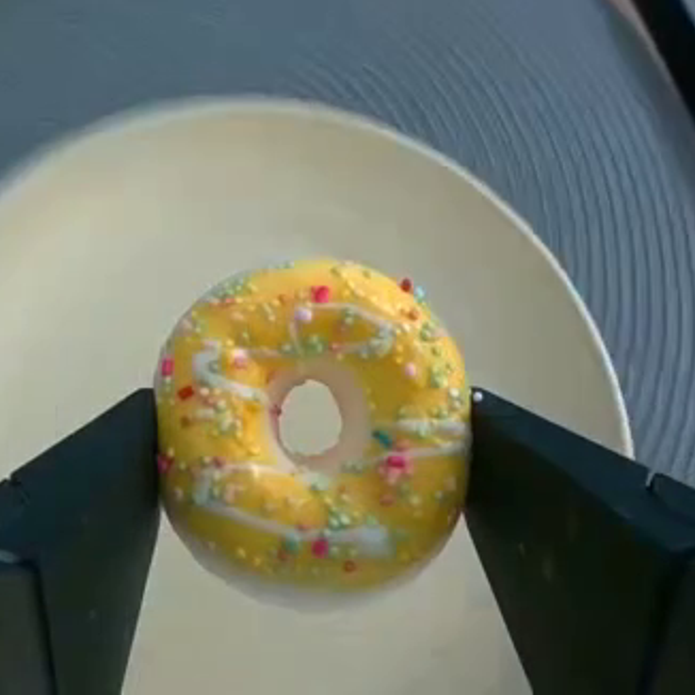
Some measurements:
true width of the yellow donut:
1.7 inches.
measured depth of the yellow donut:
3.5 inches.
